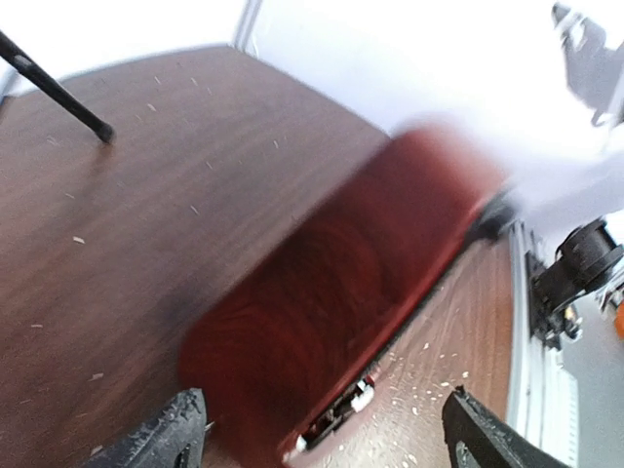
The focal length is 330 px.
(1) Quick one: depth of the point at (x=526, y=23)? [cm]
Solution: 40.4 centimeters, roughly.
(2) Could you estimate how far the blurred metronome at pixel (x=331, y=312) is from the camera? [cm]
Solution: Close to 8.8 centimeters.
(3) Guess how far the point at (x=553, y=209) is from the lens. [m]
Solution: About 0.553 meters from the camera.
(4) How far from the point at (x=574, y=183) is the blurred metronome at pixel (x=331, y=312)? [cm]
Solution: Roughly 66.2 centimeters in a straight line.
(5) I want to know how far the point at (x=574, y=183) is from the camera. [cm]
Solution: Its depth is about 50.6 centimeters.
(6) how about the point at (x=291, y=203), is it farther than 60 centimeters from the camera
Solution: no
